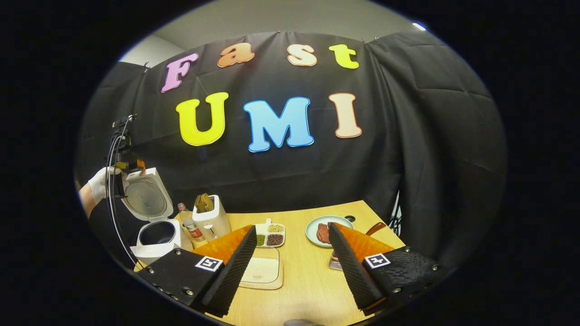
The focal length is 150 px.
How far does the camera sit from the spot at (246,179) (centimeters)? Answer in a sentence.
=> The distance from the camera to the spot at (246,179) comes out to 75.2 cm.
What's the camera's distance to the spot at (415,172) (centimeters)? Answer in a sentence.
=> In this image, the depth of the spot at (415,172) is roughly 61.5 cm.
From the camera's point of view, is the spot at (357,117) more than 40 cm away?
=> Yep.
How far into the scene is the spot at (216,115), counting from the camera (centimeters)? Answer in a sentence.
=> Looking through the camera, the spot at (216,115) is about 65.0 cm away.
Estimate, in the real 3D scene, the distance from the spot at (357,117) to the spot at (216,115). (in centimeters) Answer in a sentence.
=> The spot at (216,115) lies at a distance from the spot at (357,117) of about 79.7 cm.
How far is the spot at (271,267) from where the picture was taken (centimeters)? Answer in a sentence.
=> The z-distance from the camera to the spot at (271,267) is 36.1 cm.
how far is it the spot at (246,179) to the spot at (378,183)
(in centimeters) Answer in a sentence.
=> As the crow flies, the spot at (246,179) to the spot at (378,183) is 79.5 cm.
